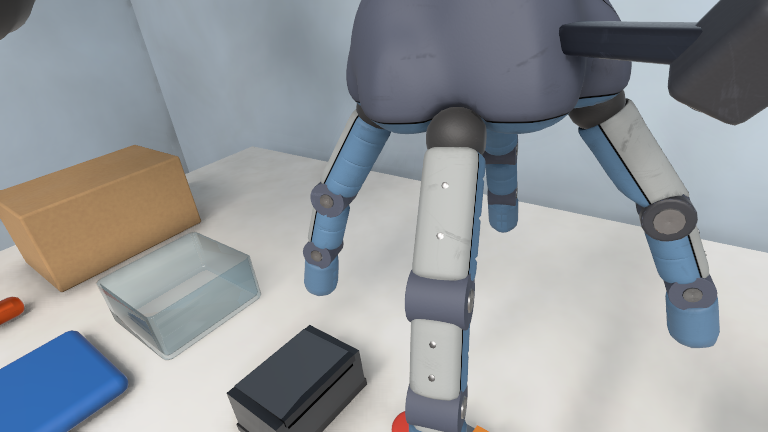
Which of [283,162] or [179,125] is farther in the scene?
[179,125]

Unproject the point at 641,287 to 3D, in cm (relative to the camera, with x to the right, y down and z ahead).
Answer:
(28.3, 7.9, 50.2)

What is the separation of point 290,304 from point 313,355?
0.152 meters

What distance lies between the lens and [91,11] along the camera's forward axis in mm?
1318

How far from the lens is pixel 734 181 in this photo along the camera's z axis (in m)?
0.604

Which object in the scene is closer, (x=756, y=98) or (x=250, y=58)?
(x=756, y=98)

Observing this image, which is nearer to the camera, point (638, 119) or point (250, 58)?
point (638, 119)

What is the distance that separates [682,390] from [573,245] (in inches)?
9.06

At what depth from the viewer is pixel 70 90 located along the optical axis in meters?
1.320

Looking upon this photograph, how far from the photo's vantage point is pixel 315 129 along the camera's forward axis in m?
1.084

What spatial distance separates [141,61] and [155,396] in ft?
4.360

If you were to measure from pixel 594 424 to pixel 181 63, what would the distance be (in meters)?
1.365

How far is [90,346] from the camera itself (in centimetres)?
49.0

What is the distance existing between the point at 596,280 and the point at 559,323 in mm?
90

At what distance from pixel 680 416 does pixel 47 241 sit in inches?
28.58

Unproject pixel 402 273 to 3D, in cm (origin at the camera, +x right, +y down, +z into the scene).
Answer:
(2.3, 7.2, 57.5)

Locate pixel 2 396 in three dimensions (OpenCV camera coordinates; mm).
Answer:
(-365, 173, 436)

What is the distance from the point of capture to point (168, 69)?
1385 millimetres

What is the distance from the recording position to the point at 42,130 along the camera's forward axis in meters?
1.288

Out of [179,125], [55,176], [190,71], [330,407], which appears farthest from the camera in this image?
[179,125]

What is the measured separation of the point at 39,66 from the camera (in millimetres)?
1252

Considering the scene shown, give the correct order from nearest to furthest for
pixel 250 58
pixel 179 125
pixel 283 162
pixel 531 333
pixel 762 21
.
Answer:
pixel 762 21 < pixel 531 333 < pixel 283 162 < pixel 250 58 < pixel 179 125

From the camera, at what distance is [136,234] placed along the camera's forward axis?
0.685 meters
